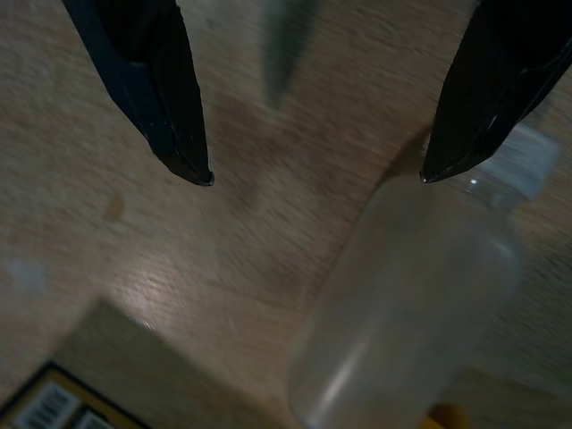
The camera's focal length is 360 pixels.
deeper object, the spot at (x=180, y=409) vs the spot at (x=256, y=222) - The spot at (x=180, y=409)
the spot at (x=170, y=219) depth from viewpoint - 0.153 meters
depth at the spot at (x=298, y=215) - 0.151 meters
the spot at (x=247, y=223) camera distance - 0.153 meters
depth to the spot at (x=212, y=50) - 0.134 meters
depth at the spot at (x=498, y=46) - 0.072 meters
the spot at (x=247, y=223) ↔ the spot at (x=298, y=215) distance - 0.022 meters
